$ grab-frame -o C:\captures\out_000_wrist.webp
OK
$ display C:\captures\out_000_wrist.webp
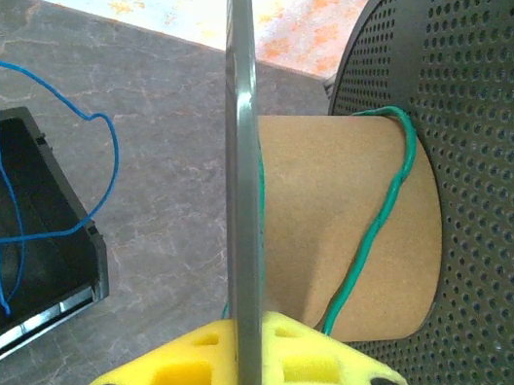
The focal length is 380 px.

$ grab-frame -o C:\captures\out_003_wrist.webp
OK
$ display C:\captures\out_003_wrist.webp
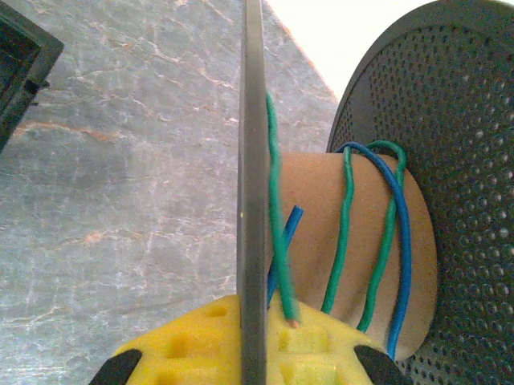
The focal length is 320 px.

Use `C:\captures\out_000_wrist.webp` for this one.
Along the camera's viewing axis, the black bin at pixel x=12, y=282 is 0.337m out.
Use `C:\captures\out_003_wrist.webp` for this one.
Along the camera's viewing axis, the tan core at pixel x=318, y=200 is 0.120m out.
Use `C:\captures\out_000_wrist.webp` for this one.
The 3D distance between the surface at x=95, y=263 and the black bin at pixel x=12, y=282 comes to 0.081m.
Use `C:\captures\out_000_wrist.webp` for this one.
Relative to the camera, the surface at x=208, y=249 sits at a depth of 0.484m.
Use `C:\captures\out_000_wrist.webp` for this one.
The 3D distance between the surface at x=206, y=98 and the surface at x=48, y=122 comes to 0.237m.
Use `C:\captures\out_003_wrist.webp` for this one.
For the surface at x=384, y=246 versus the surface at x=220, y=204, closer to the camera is the surface at x=384, y=246.
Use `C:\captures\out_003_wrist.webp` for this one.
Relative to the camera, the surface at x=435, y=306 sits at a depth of 0.107m.
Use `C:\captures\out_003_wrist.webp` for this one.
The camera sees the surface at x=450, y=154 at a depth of 0.100m.
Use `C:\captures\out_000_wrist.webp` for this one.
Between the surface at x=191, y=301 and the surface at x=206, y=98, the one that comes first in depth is the surface at x=191, y=301.
